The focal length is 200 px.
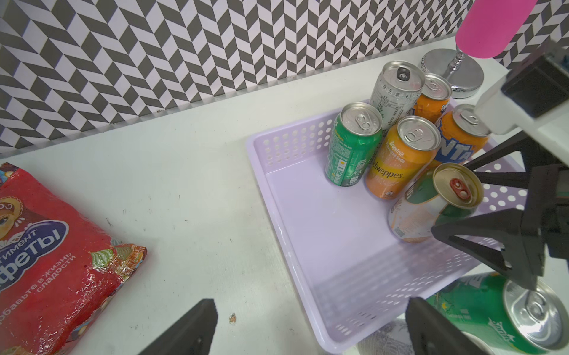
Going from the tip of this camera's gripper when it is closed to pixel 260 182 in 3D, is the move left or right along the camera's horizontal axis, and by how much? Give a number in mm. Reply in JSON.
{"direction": "left", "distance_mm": 51}

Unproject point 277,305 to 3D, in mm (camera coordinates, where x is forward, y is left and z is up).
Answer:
(262, 33, -141)

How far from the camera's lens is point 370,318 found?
0.695 ft

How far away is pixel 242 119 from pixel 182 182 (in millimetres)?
166

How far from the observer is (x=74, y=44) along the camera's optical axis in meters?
0.297

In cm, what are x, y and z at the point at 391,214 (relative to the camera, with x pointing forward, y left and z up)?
(29.9, -13.4, -3.3)

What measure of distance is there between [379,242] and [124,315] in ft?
1.169

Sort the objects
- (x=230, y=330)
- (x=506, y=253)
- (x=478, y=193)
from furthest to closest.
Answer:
(x=230, y=330)
(x=478, y=193)
(x=506, y=253)

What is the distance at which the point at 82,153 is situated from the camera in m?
0.351

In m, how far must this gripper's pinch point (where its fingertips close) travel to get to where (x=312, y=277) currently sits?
0.194

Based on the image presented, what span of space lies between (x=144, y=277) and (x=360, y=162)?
331 mm

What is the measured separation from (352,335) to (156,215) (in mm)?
313

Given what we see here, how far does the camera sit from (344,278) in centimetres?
28.1

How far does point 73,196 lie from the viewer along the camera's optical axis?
0.319 meters

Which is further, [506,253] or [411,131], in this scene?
[411,131]

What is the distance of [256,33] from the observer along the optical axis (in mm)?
387

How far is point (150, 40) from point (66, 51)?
11.2 cm

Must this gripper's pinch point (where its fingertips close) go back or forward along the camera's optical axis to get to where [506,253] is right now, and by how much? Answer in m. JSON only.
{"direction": "forward", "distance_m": 0.066}

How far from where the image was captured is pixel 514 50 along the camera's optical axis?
0.561 m

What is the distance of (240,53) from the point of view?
0.400m

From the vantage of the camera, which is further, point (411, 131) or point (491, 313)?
point (411, 131)

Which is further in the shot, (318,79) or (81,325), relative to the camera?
(318,79)

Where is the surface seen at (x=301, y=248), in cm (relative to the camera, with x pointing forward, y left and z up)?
(29.5, 0.0, -8.0)

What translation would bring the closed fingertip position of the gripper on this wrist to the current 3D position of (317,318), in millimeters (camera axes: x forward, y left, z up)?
(94, -14, -63)

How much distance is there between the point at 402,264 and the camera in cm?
29.3

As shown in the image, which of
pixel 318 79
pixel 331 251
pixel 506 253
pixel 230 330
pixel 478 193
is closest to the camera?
pixel 506 253

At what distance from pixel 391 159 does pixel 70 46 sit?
1.599ft
